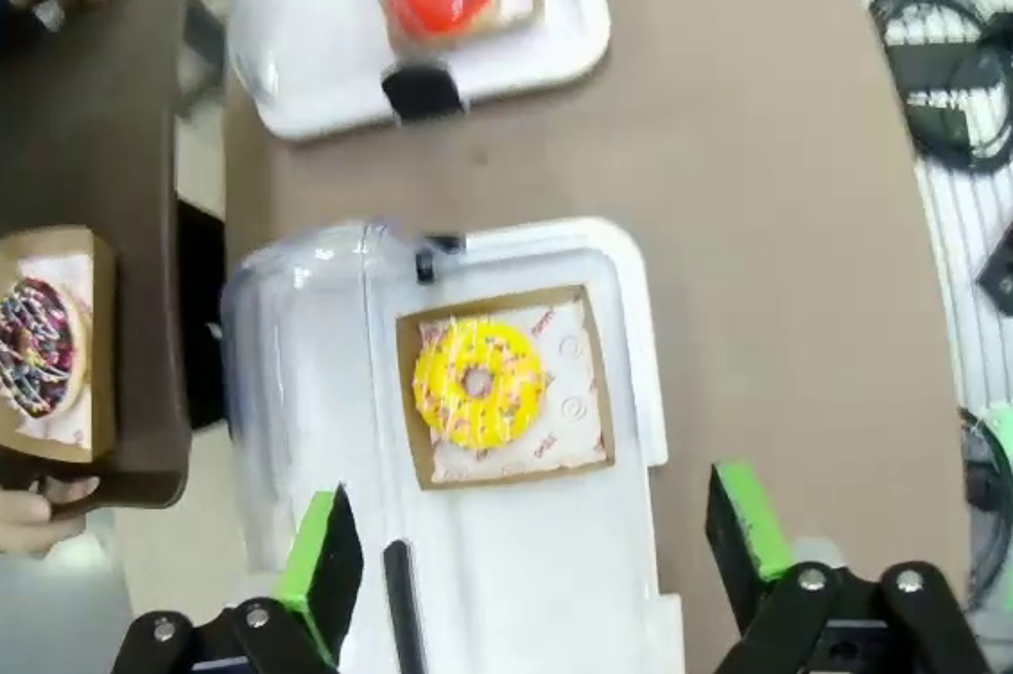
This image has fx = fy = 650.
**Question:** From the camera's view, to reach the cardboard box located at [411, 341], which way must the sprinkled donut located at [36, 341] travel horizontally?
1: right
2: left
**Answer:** 1

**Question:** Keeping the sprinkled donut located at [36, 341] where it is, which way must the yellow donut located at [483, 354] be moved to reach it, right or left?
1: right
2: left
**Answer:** 2

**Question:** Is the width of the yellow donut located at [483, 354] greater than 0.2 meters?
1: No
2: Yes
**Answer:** 1

